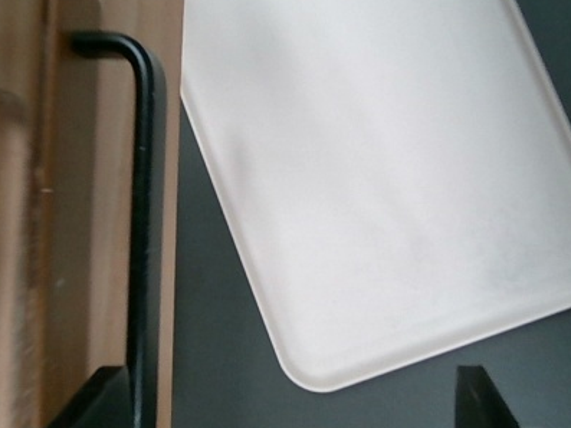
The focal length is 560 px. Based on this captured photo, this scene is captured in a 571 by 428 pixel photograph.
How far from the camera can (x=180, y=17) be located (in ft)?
0.867

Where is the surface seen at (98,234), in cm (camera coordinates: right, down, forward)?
(-6.2, 0.7, 18.9)

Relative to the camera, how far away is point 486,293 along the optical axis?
415 mm

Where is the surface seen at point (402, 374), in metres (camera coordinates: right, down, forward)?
(0.091, 0.124, 0.431)

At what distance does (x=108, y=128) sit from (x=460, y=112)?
300mm

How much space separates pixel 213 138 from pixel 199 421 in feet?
0.766

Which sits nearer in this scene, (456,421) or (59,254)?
(456,421)

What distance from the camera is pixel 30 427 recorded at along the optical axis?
159 mm

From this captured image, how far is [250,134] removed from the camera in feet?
1.481

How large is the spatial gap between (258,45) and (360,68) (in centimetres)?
8.6

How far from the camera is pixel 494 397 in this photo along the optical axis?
4.58 inches

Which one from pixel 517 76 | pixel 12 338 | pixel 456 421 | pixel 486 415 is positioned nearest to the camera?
pixel 486 415

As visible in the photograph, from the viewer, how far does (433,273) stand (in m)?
0.423

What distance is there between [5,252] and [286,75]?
321mm

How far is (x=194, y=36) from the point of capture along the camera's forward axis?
45.9 centimetres

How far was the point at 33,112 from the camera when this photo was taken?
0.161 m

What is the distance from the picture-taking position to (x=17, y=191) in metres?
0.159

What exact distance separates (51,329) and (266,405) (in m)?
0.318

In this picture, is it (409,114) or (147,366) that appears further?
(409,114)

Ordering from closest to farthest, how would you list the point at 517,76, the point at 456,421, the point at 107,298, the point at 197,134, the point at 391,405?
1. the point at 456,421
2. the point at 107,298
3. the point at 517,76
4. the point at 391,405
5. the point at 197,134

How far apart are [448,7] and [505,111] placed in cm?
9.2

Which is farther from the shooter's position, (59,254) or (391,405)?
(391,405)

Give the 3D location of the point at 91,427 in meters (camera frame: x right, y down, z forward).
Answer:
(-0.042, 0.046, 0.125)
